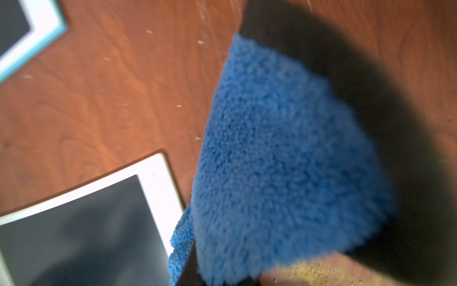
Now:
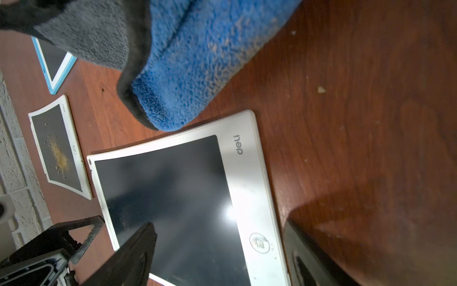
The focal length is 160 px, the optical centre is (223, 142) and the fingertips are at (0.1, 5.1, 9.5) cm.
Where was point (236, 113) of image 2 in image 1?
[151, 155]
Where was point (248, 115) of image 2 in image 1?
[159, 155]
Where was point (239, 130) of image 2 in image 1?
[153, 167]
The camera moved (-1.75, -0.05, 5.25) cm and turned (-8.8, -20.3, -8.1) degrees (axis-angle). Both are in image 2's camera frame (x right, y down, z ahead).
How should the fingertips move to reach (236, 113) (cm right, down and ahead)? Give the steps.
Same point in image 1: (151, 155)
Lens distortion: small
Without the rotation = (151, 155) rotated by (8.8, 20.3, 8.1) degrees = (212, 125)
Shift in x = 212 − 236 = -24 px
Pixels from centre = 212 − 223 = -11 px
Depth = (focal length × move right − pixels from centre × move ahead) / shift = (160 × (-1.75) − (-11) × 5.25) / (-24) = (-280 − (-57.75)) / (-24) = -222.25 / (-24) = 9.3 cm
Right of the camera = (x − centre x) × depth / focal length = (236 − 223) × 9.3 / 160 = 0.8 cm
Down from the camera = (y − centre y) × depth / focal length = (113 − 142) × 9.3 / 160 = -1.7 cm
Offset = (right, down, depth) − fingertips = (0.8, -1.7, 9.3) − (0.1, 5.1, 9.5) = (0.7, -6.8, -0.2) cm
Between the fingers? no
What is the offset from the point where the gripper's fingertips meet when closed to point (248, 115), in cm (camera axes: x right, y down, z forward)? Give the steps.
Same point in image 1: (159, 155)
Lens distortion: small
Without the rotation = (159, 155) rotated by (8.8, 20.3, 8.1) degrees = (219, 125)
Shift in x = 219 − 248 = -29 px
Pixels from centre = 219 − 223 = -4 px
Depth = (focal length × move right − pixels from centre × move ahead) / shift = (160 × (-1.75) − (-4) × 5.25) / (-29) = (-280 − (-21)) / (-29) = -259 / (-29) = 8.9 cm
Right of the camera = (x − centre x) × depth / focal length = (248 − 223) × 8.9 / 160 = 1.4 cm
Down from the camera = (y − centre y) × depth / focal length = (115 − 142) × 8.9 / 160 = -1.5 cm
Offset = (right, down, depth) − fingertips = (1.4, -1.5, 8.9) − (0.1, 5.1, 9.5) = (1.3, -6.6, -0.6) cm
Between the fingers? no
